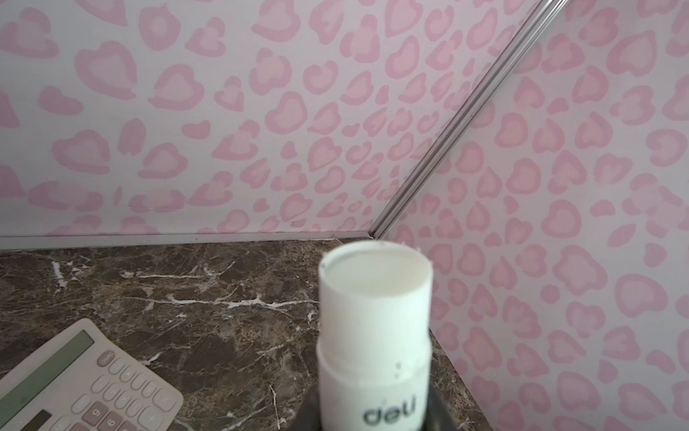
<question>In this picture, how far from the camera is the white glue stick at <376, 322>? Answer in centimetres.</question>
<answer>Approximately 6.2 centimetres.</answer>
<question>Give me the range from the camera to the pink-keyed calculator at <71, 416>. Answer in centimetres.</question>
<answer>Roughly 35.4 centimetres.</answer>
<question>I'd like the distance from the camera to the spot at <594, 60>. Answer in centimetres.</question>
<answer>It's roughly 59.4 centimetres from the lens.</answer>
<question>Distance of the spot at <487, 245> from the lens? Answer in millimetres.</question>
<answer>739 millimetres or so.</answer>
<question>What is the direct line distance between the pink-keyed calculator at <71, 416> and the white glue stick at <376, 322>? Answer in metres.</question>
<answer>0.429 metres</answer>
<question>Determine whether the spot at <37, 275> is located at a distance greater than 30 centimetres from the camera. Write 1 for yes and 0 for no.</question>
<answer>1</answer>
